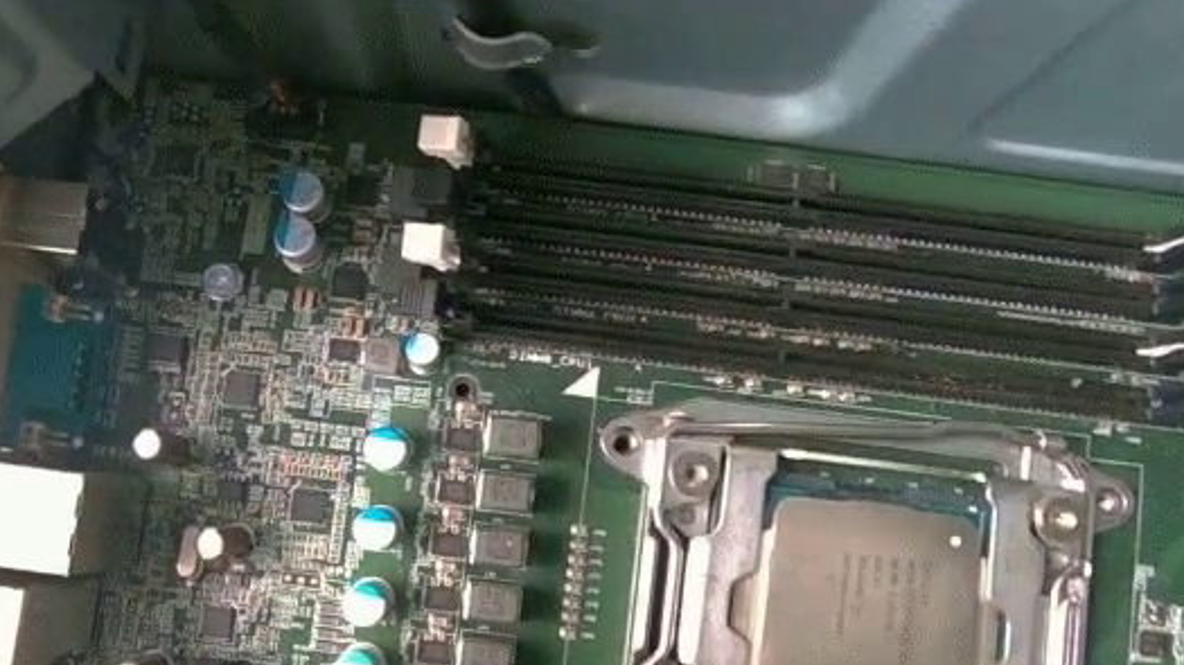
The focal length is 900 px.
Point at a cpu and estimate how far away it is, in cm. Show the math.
Location: (873, 616)
Opposite edges: (752, 616), (976, 635)
Apparent size = √((976 - 752)² + (635 - 616)²) = 225 px
Actual size ≈ 4.2 cm
Depth = focal length × actual size / apparent size = 900 × 4.2 / 225 = 16.8 cm
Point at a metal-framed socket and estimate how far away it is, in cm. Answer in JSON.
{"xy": [682, 548], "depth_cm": 16.8}
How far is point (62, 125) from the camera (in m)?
0.17
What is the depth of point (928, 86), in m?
0.15
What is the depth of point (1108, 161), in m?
0.17
